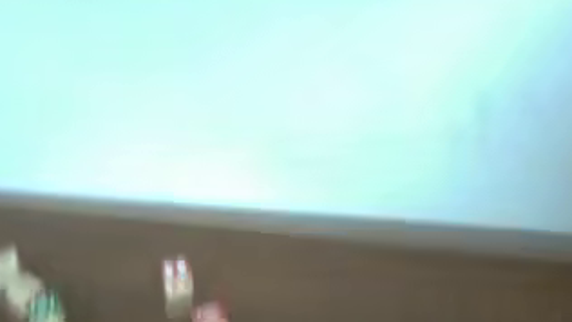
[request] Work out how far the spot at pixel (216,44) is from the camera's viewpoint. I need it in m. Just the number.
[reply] 0.645
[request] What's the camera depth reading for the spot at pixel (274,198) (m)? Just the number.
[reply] 0.763
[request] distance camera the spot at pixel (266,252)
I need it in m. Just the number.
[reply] 0.715
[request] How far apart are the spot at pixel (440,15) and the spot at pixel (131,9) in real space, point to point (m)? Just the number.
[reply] 0.320
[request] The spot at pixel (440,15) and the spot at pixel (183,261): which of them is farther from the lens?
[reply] spot at pixel (183,261)
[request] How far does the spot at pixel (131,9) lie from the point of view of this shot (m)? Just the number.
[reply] 0.633
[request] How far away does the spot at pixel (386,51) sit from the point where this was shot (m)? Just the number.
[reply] 0.627
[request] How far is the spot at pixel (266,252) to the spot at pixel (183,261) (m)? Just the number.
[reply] 0.101
